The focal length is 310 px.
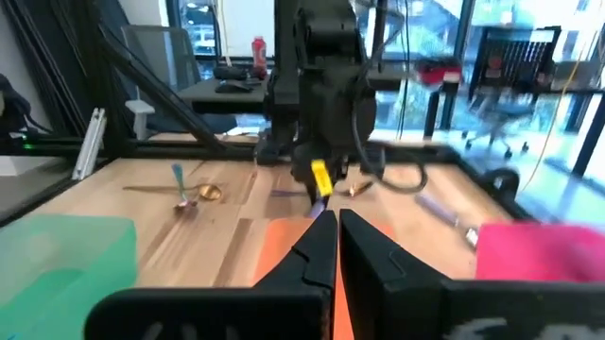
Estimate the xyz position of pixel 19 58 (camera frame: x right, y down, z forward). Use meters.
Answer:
(-1.868, -0.723, 1.969)

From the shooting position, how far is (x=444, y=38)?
3.141 meters

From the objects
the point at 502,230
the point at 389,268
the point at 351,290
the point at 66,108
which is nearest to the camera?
the point at 389,268

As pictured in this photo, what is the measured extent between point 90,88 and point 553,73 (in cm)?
253.3

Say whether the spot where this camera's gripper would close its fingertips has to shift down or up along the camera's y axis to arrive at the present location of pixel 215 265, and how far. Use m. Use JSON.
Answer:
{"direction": "down", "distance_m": 0.094}

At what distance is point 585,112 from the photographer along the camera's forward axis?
3.169 m

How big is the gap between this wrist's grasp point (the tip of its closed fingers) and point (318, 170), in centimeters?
25.8

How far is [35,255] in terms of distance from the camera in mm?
335

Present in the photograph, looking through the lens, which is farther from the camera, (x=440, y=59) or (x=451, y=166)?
(x=440, y=59)

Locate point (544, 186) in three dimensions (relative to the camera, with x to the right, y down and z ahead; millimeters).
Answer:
(1953, 138, 2507)

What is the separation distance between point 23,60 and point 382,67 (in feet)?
7.721

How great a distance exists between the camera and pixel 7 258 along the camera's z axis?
1.049 ft

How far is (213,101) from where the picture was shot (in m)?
0.980

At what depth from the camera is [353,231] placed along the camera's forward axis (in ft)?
0.278

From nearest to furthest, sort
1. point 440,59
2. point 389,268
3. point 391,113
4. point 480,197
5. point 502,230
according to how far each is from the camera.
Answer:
point 389,268 < point 502,230 < point 480,197 < point 440,59 < point 391,113

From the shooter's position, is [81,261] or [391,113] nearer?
[81,261]

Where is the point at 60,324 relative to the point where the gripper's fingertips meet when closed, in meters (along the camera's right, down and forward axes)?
(-0.200, 0.100, 0.123)

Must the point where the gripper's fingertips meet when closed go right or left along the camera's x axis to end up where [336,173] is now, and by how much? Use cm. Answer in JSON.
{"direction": "right", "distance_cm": 2.6}

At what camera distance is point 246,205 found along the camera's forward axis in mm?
488

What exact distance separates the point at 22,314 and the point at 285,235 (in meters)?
0.259

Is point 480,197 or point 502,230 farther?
point 480,197

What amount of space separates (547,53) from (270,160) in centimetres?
218.4

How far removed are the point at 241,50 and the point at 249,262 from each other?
2.953 m

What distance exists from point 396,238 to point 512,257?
133 millimetres

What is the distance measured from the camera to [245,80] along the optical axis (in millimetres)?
1186

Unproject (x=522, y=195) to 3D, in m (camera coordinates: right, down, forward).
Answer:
(1.664, 0.196, 2.366)

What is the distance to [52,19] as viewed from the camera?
6.377 feet
